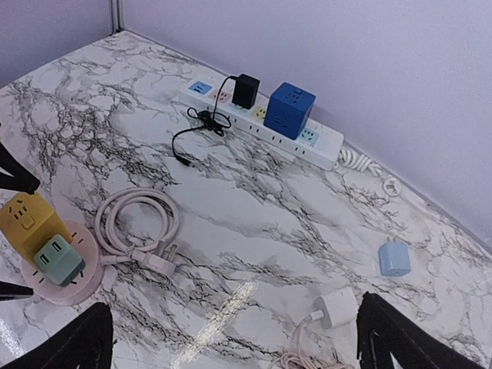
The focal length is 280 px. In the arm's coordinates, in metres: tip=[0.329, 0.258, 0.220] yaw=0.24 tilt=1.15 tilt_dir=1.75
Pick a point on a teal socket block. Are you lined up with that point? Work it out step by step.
Teal socket block: at (58, 261)
Where the gripper would land, going straight down: (202, 356)
Gap right in the picture ~ -0.146 m
Gap up in the picture ~ 0.065 m
Picture right, in the arm's axes = (cos(yaw), sin(yaw)) = (cos(0.24), sin(0.24)) = (0.971, 0.238)
Picture up, in the arm's axes = (-sin(yaw), cos(yaw)) = (-0.238, 0.971)
Move = gap right * picture right + gap up * picture up = -0.146 * (0.971, 0.238) + 0.065 * (-0.238, 0.971) = (-0.157, 0.028) m
New position = tip + move = (0.329, 0.258) + (-0.157, 0.028) = (0.172, 0.286) m
Distance to move = sqrt((-0.157)**2 + 0.028**2) = 0.159 m
Lined up (within 0.02 m)? 0.159 >= 0.02, so no
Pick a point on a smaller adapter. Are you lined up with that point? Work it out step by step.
Smaller adapter: at (246, 89)
Where the gripper would land, going straight down: (202, 356)
Gap right in the picture ~ 0.049 m
Gap up in the picture ~ 0.380 m
Picture right, in the arm's axes = (cos(yaw), sin(yaw)) = (cos(0.24), sin(0.24)) = (0.971, 0.238)
Picture up, in the arm's axes = (-sin(yaw), cos(yaw)) = (-0.238, 0.971)
Move = gap right * picture right + gap up * picture up = 0.049 * (0.971, 0.238) + 0.380 * (-0.238, 0.971) = (-0.043, 0.381) m
New position = tip + move = (0.329, 0.258) + (-0.043, 0.381) = (0.286, 0.639) m
Distance to move = sqrt((-0.043)**2 + 0.381**2) = 0.383 m
Lined up (within 0.02 m)? 0.383 >= 0.02, so no
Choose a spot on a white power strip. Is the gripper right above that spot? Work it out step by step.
White power strip: at (318, 145)
Where the gripper would land, going straight down: (202, 356)
Gap right in the picture ~ 0.173 m
Gap up in the picture ~ 0.303 m
Picture right, in the arm's axes = (cos(yaw), sin(yaw)) = (cos(0.24), sin(0.24)) = (0.971, 0.238)
Picture up, in the arm's axes = (-sin(yaw), cos(yaw)) = (-0.238, 0.971)
Move = gap right * picture right + gap up * picture up = 0.173 * (0.971, 0.238) + 0.303 * (-0.238, 0.971) = (0.096, 0.335) m
New position = tip + move = (0.329, 0.258) + (0.096, 0.335) = (0.425, 0.593) m
Distance to move = sqrt(0.096**2 + 0.335**2) = 0.348 m
Lined up (within 0.02 m)? 0.348 >= 0.02, so no
